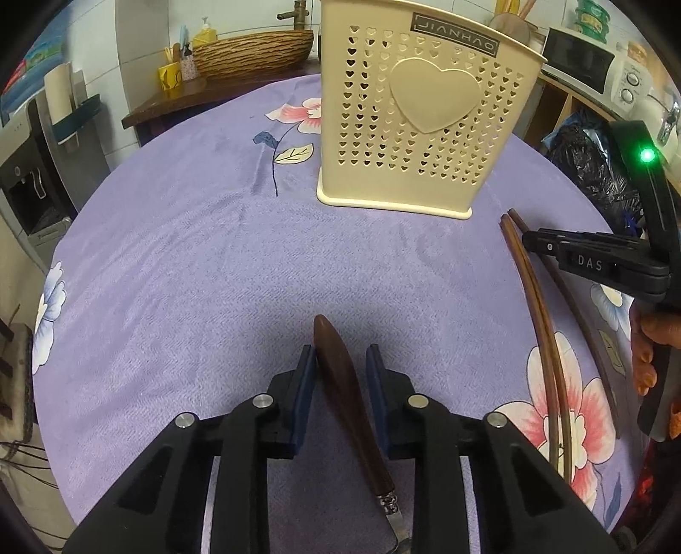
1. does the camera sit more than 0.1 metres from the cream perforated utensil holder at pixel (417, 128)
yep
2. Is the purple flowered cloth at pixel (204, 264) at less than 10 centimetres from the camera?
nope
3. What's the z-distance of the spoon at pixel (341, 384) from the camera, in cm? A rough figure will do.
11 centimetres
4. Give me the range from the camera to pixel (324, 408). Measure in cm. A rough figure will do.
11 centimetres
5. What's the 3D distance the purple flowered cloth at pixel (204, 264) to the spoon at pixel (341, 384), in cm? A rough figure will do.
11 centimetres
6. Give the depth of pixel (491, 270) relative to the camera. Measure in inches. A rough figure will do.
7 inches
